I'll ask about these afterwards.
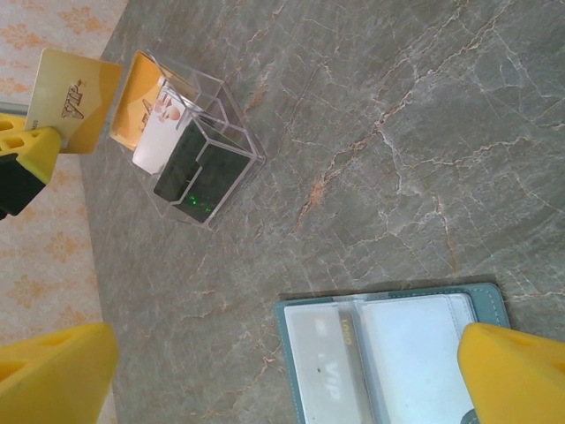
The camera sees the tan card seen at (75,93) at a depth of two hundred forty-six millimetres.
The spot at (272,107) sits two hundred sixty-eight millimetres from the camera.
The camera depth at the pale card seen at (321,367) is two hundred thirty-two millimetres.
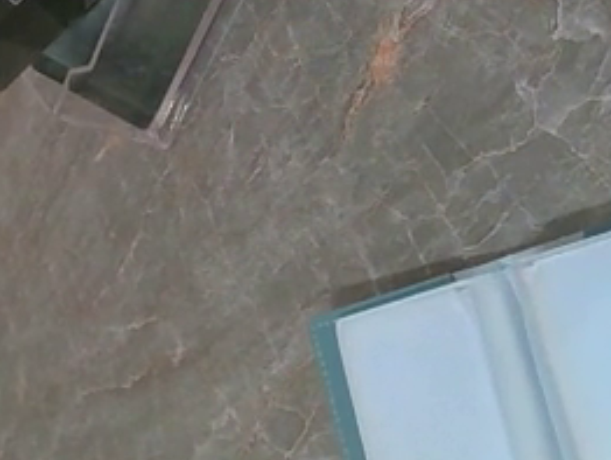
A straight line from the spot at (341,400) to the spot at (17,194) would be two hundred sixty-seven millimetres long.
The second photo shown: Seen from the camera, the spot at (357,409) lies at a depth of two hundred eighty-one millimetres.
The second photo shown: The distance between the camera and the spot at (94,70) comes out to three hundred thirty-eight millimetres.
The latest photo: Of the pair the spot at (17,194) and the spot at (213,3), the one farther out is the spot at (17,194).
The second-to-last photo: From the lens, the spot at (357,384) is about two hundred twelve millimetres away.
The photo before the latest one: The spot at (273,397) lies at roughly two hundred eighty-five millimetres from the camera.
